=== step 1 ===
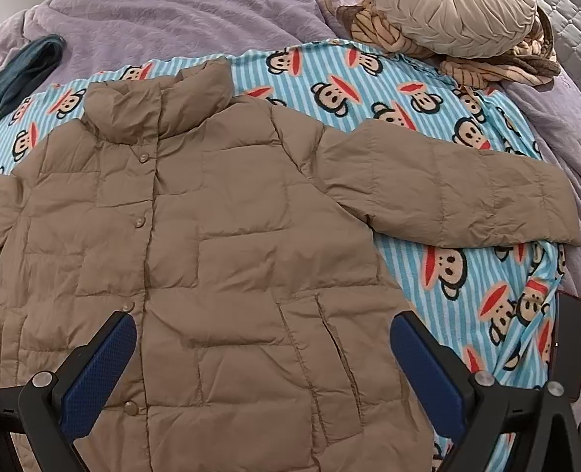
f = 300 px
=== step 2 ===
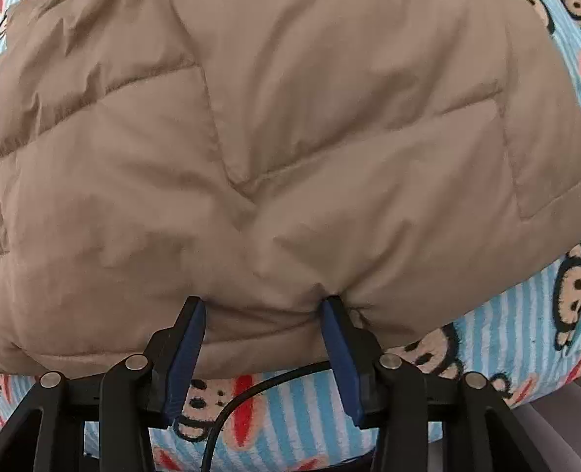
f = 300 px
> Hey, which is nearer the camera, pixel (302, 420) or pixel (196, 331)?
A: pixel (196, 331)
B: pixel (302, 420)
A
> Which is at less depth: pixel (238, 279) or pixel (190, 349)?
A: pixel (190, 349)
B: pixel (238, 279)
A
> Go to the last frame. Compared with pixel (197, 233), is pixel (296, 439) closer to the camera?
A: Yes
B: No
B
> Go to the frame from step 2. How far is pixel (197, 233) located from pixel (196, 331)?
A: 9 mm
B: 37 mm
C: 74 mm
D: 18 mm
B
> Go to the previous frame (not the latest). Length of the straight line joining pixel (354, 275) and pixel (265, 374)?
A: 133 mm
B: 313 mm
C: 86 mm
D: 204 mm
A
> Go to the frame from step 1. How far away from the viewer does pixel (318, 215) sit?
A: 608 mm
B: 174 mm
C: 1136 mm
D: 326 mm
D
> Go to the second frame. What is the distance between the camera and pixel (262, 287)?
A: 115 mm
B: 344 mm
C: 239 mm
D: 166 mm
A
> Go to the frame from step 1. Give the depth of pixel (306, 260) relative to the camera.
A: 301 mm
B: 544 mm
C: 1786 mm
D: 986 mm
A
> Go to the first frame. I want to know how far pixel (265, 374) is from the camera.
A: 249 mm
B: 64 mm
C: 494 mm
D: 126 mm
A
